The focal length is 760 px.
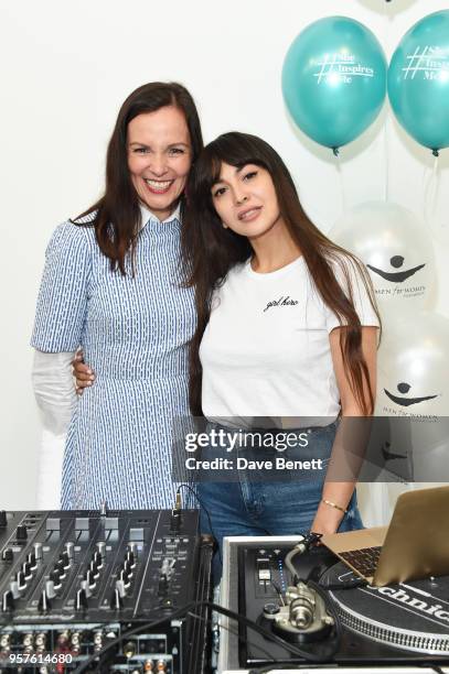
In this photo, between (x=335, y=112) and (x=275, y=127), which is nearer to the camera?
(x=335, y=112)

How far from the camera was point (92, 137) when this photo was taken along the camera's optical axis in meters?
2.77

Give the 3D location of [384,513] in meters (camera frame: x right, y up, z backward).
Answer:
(0.55, -0.61, -2.61)

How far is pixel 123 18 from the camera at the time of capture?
2697mm

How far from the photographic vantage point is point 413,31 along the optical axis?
2127 mm

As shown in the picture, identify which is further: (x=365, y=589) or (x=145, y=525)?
(x=145, y=525)

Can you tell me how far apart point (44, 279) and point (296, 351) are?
0.60 meters

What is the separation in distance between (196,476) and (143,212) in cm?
63

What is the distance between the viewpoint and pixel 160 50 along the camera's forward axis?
2.72 meters

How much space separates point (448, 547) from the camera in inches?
38.9

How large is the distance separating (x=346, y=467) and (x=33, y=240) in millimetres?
1658

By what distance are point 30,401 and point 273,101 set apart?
1428mm

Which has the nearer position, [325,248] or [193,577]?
[193,577]

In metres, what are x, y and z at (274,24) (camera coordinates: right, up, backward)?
(0.18, 1.12, -2.71)

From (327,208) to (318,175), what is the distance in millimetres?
125

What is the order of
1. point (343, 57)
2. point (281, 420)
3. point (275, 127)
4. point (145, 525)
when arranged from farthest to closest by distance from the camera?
point (275, 127) > point (343, 57) > point (281, 420) > point (145, 525)

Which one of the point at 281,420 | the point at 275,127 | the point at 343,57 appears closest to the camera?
the point at 281,420

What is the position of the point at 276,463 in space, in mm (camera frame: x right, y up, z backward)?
(112, -272, -1631)

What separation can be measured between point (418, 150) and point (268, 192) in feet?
4.16

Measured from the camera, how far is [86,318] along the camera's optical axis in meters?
1.75

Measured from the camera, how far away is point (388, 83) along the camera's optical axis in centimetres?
223

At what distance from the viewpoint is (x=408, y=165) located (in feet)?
9.12

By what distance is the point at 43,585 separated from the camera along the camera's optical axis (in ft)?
3.10
